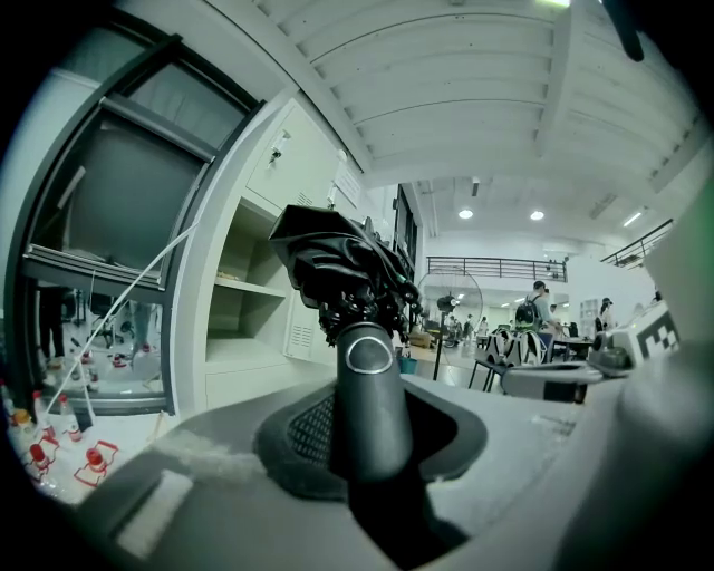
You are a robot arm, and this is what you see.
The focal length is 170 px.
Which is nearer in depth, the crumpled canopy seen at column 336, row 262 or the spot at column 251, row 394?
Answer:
The crumpled canopy seen at column 336, row 262, I think.
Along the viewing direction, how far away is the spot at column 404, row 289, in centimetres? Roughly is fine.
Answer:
I'd estimate 11 centimetres.
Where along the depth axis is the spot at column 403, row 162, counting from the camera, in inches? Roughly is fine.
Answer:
Its depth is about 60 inches.
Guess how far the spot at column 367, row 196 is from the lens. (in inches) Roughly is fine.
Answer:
It's about 38 inches away.
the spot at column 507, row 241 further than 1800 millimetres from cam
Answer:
yes
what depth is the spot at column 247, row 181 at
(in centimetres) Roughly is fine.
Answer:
About 36 centimetres.
